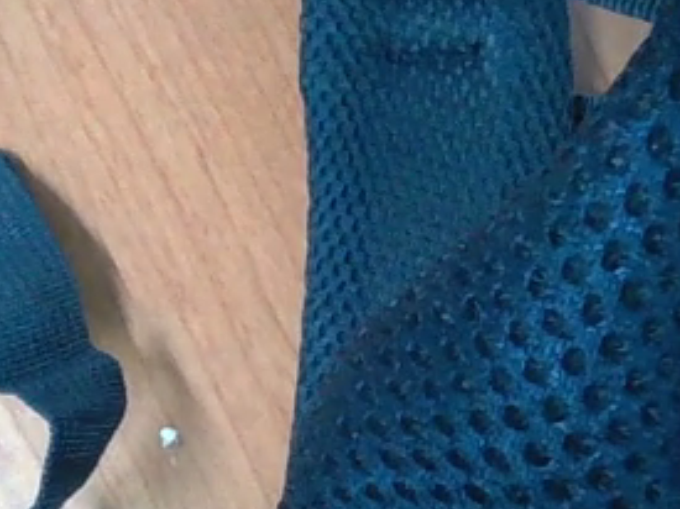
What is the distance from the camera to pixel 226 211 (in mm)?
218

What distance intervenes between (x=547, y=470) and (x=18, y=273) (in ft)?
0.496

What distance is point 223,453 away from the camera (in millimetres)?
209

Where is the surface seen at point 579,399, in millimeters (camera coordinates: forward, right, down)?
(85, 21, 13)

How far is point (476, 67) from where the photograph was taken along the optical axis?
0.207 m

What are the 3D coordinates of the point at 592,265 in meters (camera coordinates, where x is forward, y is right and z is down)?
(0.084, 0.022, 0.001)

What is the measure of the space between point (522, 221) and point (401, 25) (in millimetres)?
131

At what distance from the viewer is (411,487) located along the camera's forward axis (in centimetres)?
9.1

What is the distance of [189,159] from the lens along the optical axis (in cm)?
22.0

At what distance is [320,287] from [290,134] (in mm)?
37

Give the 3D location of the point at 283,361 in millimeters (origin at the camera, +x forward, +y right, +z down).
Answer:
(212, -12, 24)

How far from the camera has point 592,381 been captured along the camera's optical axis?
0.085 metres

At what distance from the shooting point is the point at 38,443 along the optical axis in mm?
208

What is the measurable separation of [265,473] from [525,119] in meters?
0.094

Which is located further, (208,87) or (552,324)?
(208,87)

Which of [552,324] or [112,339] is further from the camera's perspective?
[112,339]

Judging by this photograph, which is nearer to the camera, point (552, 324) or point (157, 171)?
point (552, 324)

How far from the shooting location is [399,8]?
210mm

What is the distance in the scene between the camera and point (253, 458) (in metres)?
0.209
